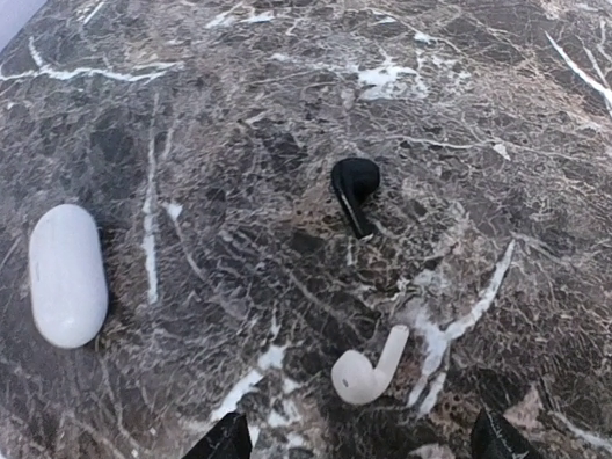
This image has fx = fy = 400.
depth reading for the white earbud: 12.7 cm
